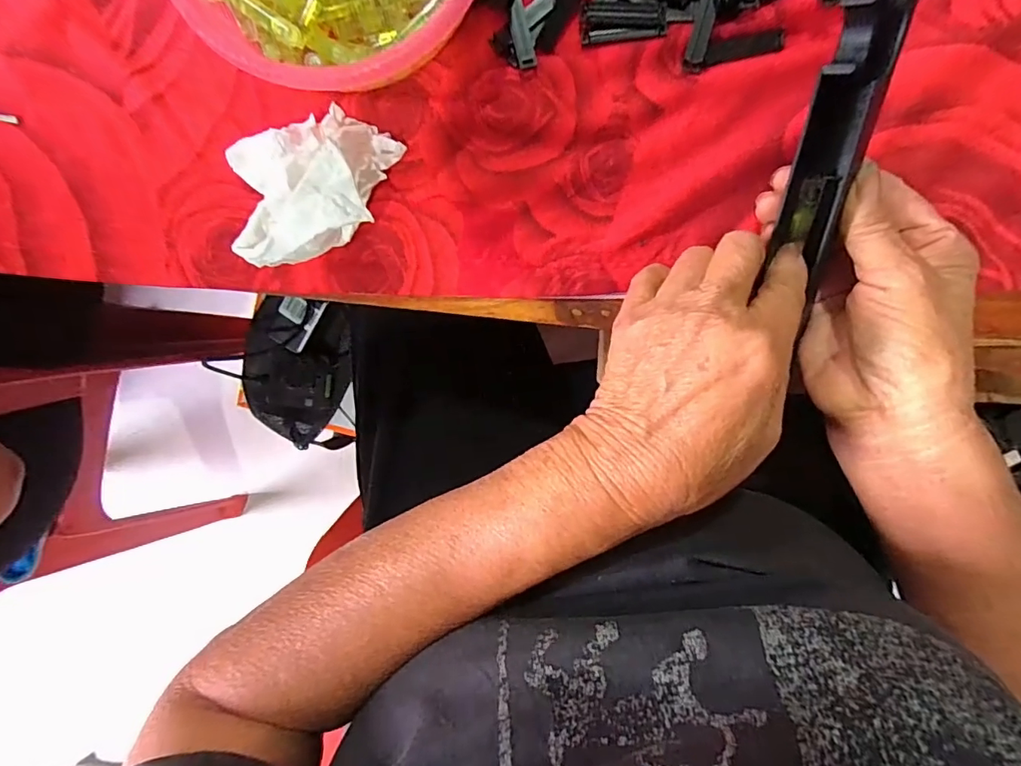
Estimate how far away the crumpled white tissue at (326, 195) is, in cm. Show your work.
Edge pixels: (225, 152), (405, 152)
Physical size ≈ 9.5 cm
Size in pixels = 405 - 225 = 180 px
Focal length ≈ 490 px
Depth = focal length · physical size / size in pixels = 490 · 9.5 / 180 = 25.9 cm
